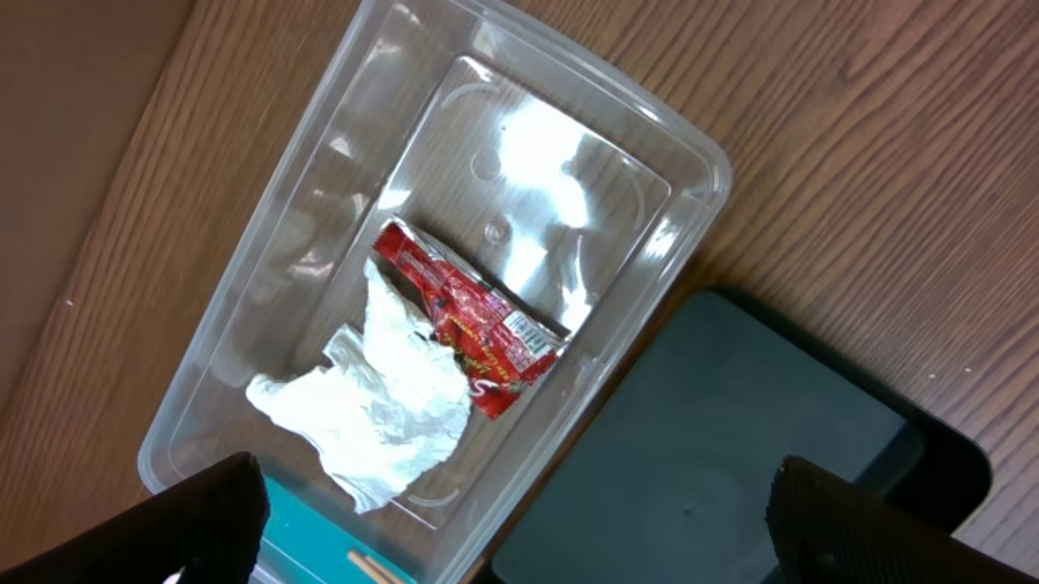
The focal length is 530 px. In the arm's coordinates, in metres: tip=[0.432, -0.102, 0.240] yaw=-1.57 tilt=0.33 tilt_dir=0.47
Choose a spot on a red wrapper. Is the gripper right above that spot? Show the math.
Red wrapper: pixel (507, 347)
Where the gripper would land: (575, 293)
Gap right in the picture ≈ -0.038 m
Gap up in the picture ≈ -0.029 m
Picture right, in the arm's axes = (cos(yaw), sin(yaw)) = (cos(-1.57), sin(-1.57)) = (0.001, -1.000)
Picture up, in the arm's axes = (-sin(yaw), cos(yaw)) = (1.000, 0.001)
Move = gap right * picture right + gap up * picture up = -0.038 * (0.001, -1.000) + (-0.029) * (1.000, 0.001) = (-0.029, 0.038) m
New position = tip + move = (0.432, -0.102) + (-0.029, 0.038) = (0.403, -0.064) m
Distance to move = sqrt((-0.029)^2 + 0.038^2) = 0.048 m
Lined up (within 0.02 m)? 0.048 >= 0.02, so no
